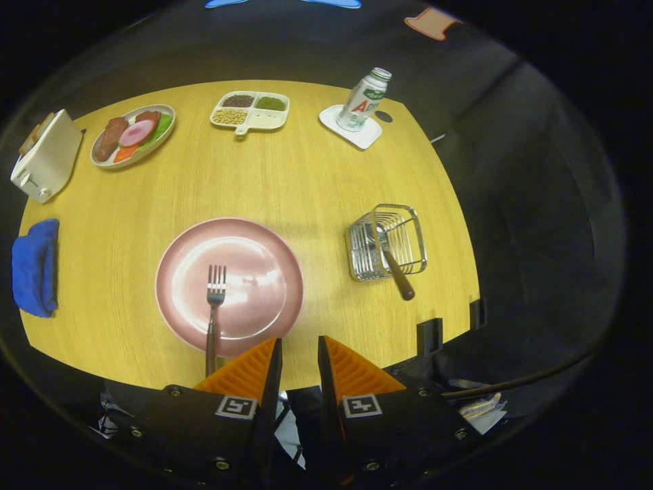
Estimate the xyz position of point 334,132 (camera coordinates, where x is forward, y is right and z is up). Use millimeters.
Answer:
(429, 24, 288)

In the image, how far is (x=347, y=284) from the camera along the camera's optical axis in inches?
13.30

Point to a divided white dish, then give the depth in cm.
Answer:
(250, 111), 35.2 cm

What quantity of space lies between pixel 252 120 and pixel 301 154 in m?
0.139

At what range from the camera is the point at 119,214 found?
9.23 inches

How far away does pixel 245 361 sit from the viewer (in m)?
0.097

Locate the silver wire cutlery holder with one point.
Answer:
(388, 243)

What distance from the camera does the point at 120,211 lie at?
9.28 inches

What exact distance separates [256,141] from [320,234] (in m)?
0.239

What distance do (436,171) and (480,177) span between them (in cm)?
27.0

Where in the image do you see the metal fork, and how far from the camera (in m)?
(214,299), 0.256 m

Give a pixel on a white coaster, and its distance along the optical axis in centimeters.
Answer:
(369, 138), 45.4 centimeters

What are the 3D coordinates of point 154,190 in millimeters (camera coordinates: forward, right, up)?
(269, -282, 108)

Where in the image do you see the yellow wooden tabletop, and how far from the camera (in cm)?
(298, 177), 36.6 cm

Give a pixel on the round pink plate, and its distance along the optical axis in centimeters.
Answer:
[254,299], 27.7 centimeters

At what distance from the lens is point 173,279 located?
24.0cm

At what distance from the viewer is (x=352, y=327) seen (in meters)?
0.320

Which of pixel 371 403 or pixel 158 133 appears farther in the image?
pixel 158 133

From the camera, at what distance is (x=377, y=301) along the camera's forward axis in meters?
0.346

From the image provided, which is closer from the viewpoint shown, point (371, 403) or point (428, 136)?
point (371, 403)

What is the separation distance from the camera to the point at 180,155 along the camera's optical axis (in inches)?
11.83

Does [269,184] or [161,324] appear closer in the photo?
[161,324]

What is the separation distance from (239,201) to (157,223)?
139 mm
